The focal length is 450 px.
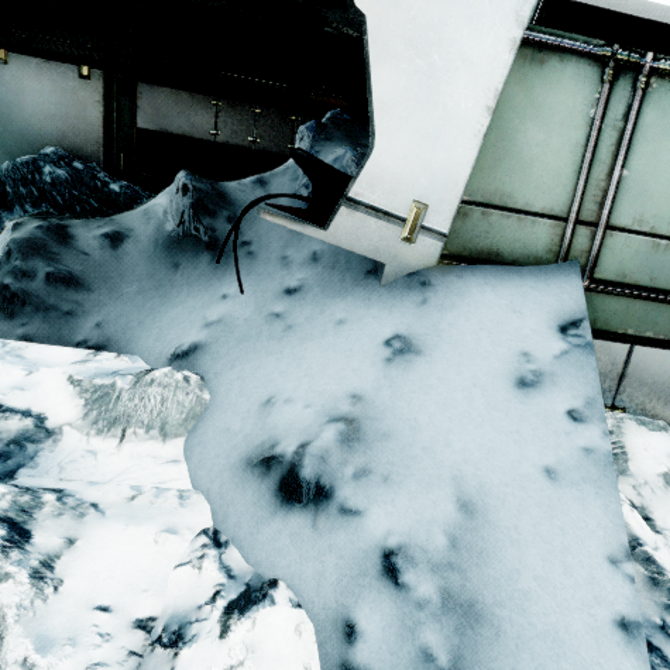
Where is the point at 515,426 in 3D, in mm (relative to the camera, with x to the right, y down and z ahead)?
(839, 425, 2008)

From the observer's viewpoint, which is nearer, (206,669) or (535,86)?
(206,669)

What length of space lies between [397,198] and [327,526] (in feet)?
6.47

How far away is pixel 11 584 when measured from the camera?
5.24 feet

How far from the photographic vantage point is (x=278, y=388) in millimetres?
2578

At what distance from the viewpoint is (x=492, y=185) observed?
9.53 ft

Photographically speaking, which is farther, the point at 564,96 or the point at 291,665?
the point at 564,96

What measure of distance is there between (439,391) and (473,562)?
34.5 inches

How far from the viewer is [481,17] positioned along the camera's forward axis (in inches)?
102

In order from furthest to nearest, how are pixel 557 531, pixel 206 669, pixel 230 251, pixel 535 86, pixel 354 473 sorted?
pixel 230 251 → pixel 535 86 → pixel 354 473 → pixel 557 531 → pixel 206 669

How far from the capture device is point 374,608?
1509mm

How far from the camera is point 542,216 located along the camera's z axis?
295 centimetres

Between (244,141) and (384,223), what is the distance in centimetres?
443

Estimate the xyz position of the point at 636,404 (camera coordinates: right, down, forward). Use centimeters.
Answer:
(236, 54, 330)

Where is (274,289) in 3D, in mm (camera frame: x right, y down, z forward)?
(-422, -323, 3322)

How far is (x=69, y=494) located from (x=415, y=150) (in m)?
2.55

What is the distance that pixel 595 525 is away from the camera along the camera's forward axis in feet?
5.23

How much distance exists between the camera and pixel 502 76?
273 cm

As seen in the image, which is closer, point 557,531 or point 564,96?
point 557,531

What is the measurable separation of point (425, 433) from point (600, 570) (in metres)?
0.85

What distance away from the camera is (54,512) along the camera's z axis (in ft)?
6.19

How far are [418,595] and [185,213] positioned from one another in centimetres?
359

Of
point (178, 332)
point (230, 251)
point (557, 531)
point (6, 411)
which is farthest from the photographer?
point (230, 251)
